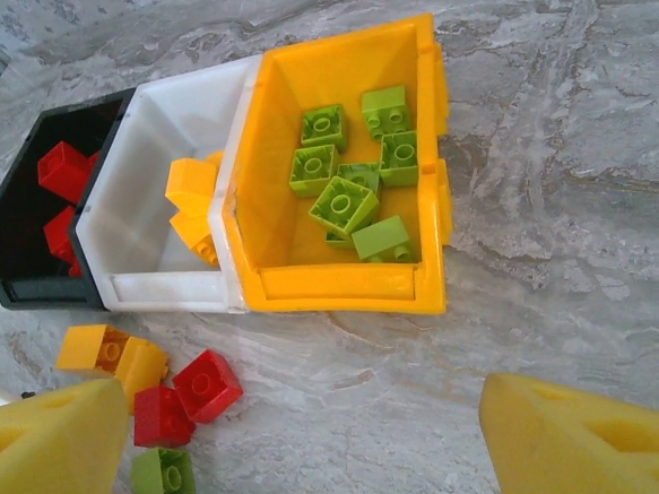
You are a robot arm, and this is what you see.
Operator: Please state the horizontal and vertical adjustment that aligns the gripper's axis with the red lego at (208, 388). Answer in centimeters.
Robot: Move the gripper 5.6 cm left and 13.0 cm down.
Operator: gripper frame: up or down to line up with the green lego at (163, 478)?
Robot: You'd move down.
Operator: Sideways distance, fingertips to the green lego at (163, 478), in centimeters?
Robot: It's 7.7 cm left.
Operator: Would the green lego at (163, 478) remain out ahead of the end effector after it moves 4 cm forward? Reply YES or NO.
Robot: YES.
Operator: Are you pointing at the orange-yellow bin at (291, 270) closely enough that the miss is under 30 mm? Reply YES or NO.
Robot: NO.
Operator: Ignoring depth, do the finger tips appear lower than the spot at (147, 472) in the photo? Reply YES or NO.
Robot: NO.
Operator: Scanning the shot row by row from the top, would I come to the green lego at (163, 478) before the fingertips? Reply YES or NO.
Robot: NO.
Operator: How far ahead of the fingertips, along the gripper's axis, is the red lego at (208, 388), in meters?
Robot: Around 0.134 m forward.
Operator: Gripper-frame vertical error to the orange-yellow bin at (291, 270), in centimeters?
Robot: It's 6.0 cm down.
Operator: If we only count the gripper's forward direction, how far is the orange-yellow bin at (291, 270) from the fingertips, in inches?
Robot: Estimated 6.1 in.
